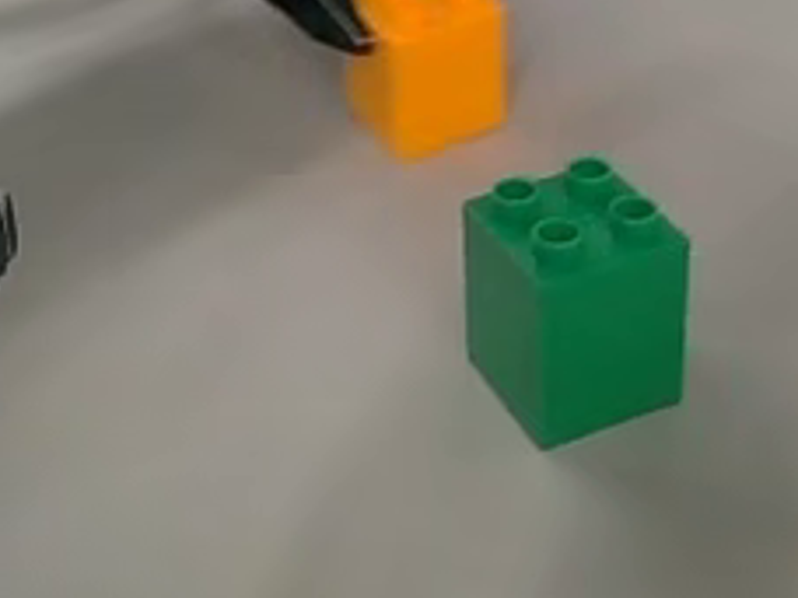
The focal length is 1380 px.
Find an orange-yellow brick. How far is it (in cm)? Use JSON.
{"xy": [425, 89], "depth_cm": 34.2}
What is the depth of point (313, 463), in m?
0.25
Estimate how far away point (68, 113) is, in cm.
37.9
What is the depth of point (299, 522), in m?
0.24
